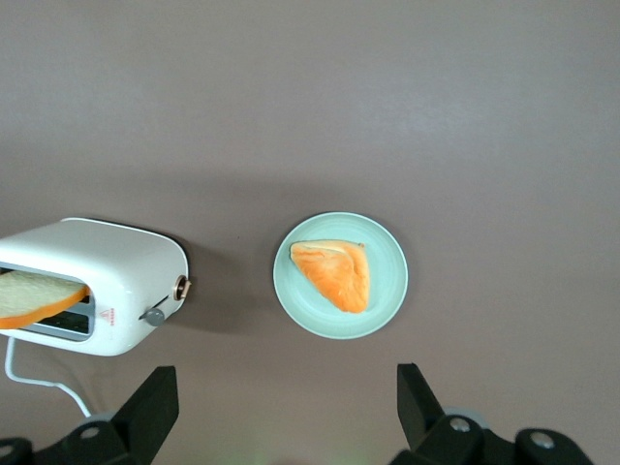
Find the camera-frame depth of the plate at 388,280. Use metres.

Approximately 0.562 m.

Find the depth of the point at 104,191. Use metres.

Approximately 0.588 m.

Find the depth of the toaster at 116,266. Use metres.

Approximately 0.461 m.

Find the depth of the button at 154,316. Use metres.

Approximately 0.469 m.

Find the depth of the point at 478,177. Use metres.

Approximately 0.526 m.

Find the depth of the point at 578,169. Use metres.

Approximately 0.510 m.

